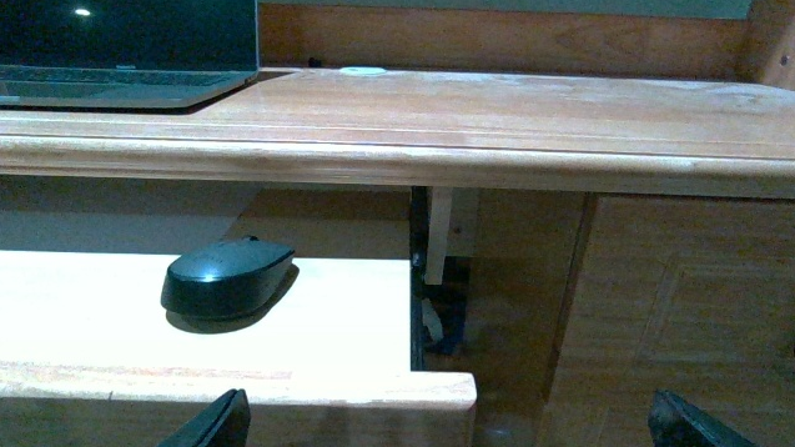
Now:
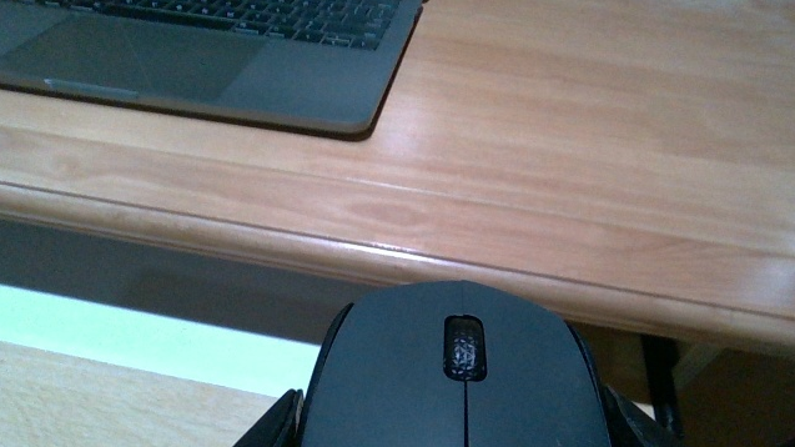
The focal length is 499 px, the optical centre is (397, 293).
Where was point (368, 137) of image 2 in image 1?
[193, 113]
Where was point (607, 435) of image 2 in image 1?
on the gripper
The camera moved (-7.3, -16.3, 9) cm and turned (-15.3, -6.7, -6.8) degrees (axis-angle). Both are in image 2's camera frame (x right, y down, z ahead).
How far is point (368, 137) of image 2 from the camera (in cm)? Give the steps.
Same point in image 1: (193, 113)
Lens distortion: small
Corrected for the turn = (193, 113) rotated by (15.3, 6.7, 6.8) degrees = (266, -70)
Parallax in y = -70 - 137 = -207 px
Pixels from centre = -70 - 293 = -363 px
Depth = (focal length * move down - pixels from centre * move ahead) / parallax = (499 * (-16.3) - (-363) * 9) / (-207) = (-8133.7 - (-3267)) / (-207) = -4866.7 / (-207) = 23.5 cm
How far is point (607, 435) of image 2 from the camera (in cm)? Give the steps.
Same point in image 1: it moves with the camera, so can't triangulate
Depth by eye ~ 8.5 cm
